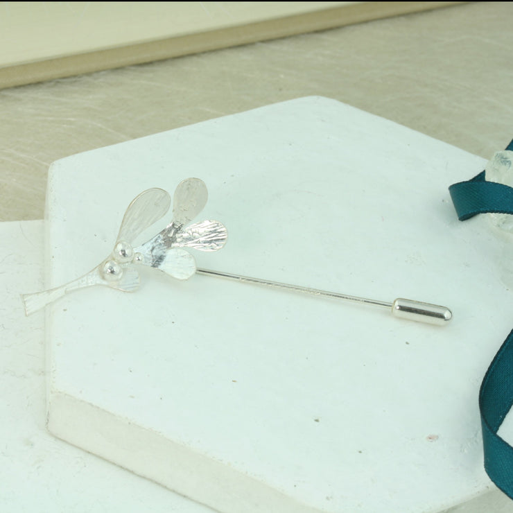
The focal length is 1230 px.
Physically, out of the silver lapel pin at (184, 261) and the rounded metal pin tip, the larger is the silver lapel pin.
In reality, the rounded metal pin tip is 3 millimeters wide.
distance from the rounded metal pin tip at (421, 312) to the long straight pin at (394, 307) is roughly 5 millimeters
